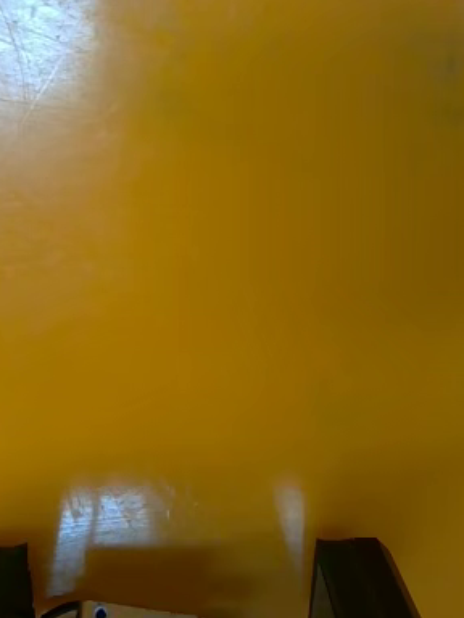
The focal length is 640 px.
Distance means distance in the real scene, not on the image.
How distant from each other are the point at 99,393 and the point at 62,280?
0.02 meters

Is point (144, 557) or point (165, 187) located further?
point (144, 557)

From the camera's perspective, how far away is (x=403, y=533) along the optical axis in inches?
4.24

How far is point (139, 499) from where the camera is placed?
10.2 centimetres

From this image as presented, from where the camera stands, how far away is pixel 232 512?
104mm

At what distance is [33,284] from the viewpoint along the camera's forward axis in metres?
0.09

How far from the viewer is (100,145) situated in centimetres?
8.2

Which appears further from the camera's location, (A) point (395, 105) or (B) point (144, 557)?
(B) point (144, 557)

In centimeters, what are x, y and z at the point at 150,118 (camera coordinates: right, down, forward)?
(-1.1, -2.5, 8.1)

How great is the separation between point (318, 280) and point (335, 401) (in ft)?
0.06

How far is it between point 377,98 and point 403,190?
0.042 feet

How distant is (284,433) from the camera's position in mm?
99

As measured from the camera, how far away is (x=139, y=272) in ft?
0.29

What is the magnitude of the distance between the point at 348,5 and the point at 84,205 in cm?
4.3

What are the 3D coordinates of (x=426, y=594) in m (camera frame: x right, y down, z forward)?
(0.033, 0.048, 0.113)

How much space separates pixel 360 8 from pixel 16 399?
7.2 cm

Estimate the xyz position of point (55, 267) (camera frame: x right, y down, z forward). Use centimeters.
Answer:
(-2.5, -0.6, 8.7)

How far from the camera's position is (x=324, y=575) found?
95 millimetres

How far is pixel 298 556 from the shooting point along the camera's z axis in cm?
10.8

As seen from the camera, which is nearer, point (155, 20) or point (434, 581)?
point (155, 20)
